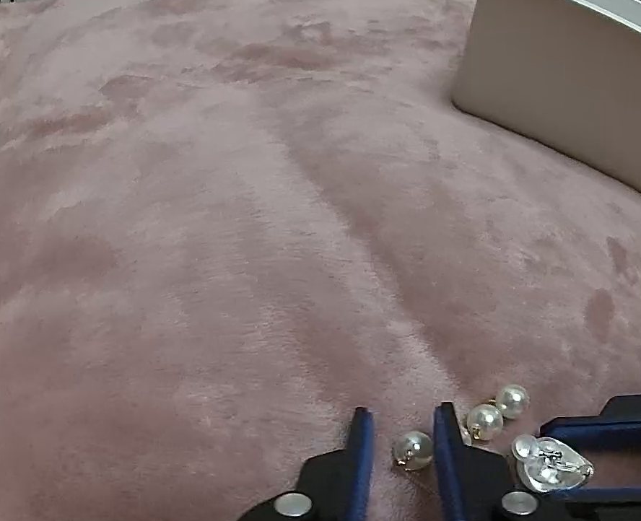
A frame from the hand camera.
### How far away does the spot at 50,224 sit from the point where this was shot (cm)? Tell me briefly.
Roughly 14.2 cm.

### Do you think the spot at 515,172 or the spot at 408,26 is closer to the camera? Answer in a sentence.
The spot at 515,172 sits closer.

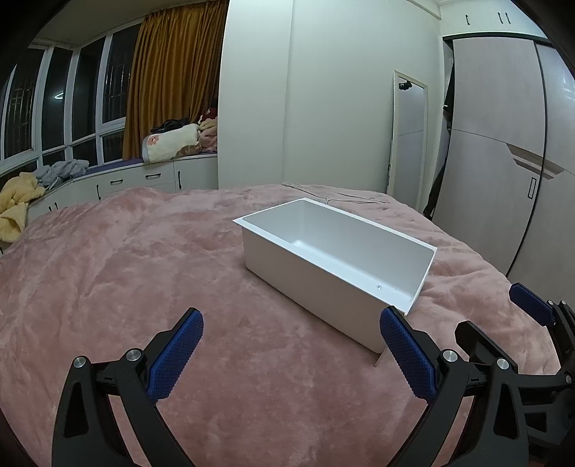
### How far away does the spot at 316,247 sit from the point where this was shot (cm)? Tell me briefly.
Roughly 46.7 cm.

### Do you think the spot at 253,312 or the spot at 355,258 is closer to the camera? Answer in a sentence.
The spot at 253,312 sits closer.

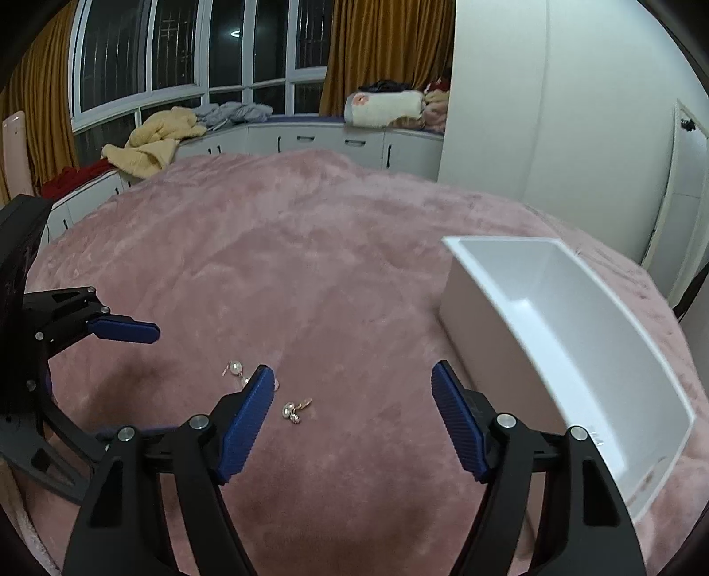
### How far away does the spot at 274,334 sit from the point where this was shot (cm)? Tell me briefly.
Roughly 25.8 cm.

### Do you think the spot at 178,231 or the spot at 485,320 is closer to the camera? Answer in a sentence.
The spot at 485,320 sits closer.

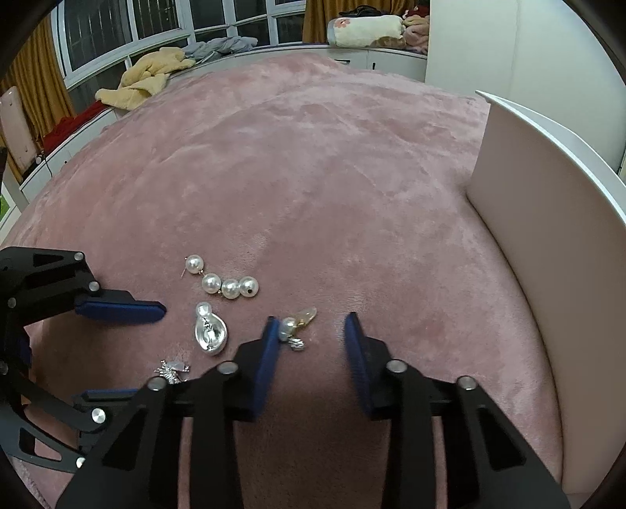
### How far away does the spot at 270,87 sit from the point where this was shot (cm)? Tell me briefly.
Roughly 32.9 cm.

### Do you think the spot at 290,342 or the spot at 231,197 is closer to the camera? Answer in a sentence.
The spot at 290,342 sits closer.

